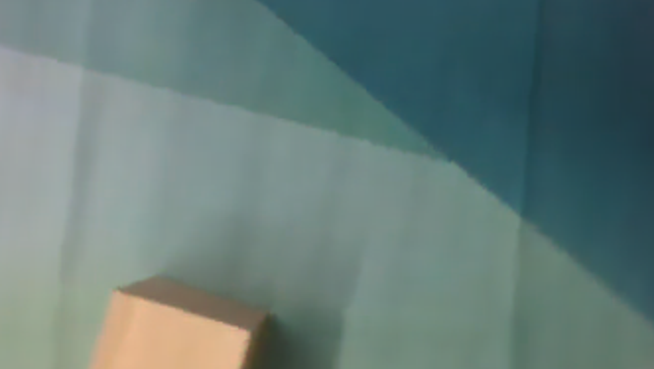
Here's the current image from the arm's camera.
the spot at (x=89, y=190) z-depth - 42.8 centimetres
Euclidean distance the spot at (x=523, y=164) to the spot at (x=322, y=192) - 9.5 centimetres
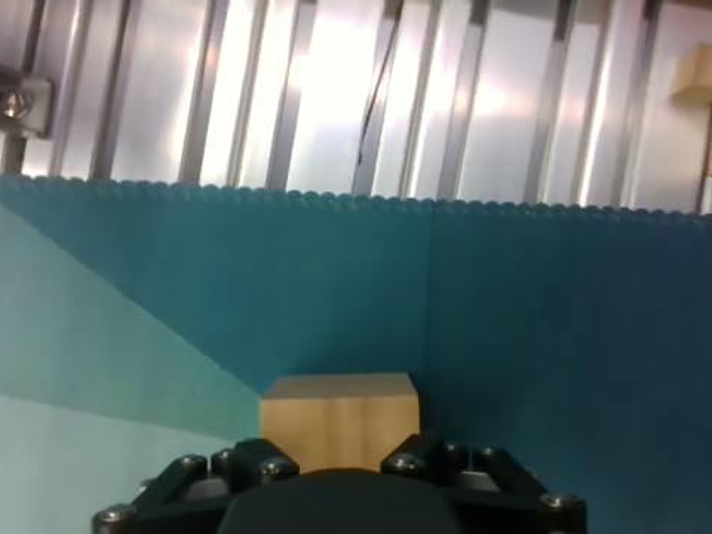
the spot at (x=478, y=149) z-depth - 31.3 centimetres
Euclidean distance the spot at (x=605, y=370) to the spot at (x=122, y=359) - 22.2 centimetres
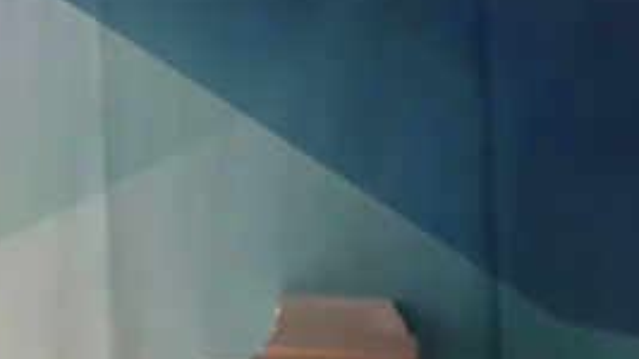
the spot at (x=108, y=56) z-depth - 57.2 centimetres
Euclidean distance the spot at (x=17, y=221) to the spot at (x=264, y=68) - 15.4 centimetres
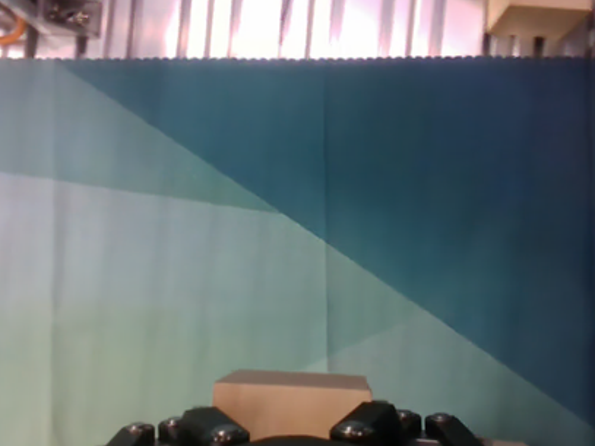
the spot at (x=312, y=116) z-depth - 51.9 centimetres
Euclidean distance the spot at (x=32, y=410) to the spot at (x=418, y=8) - 43.5 centimetres
